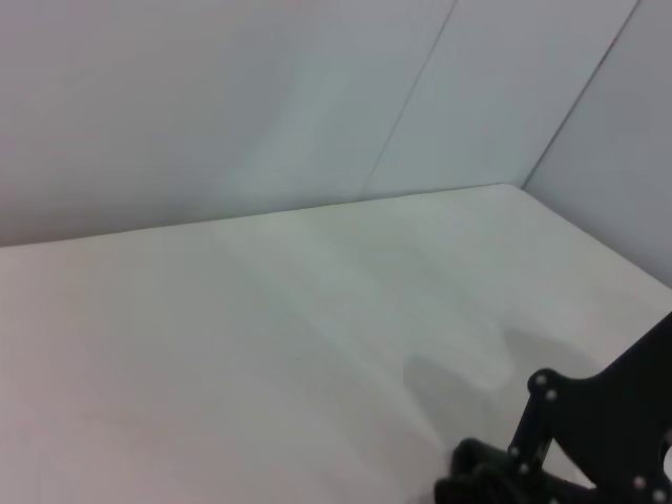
### For the log: distance between the spot at (177,347) and the spot at (264,473)? (Unit: cm)
8.8 cm.

### Distance of the spot at (487,18) from the lens? (Unit: cm)
57.6 cm.

### Tell me how far it is between the spot at (284,480) and the spot at (534,63). (Unit: cm)
55.2 cm.

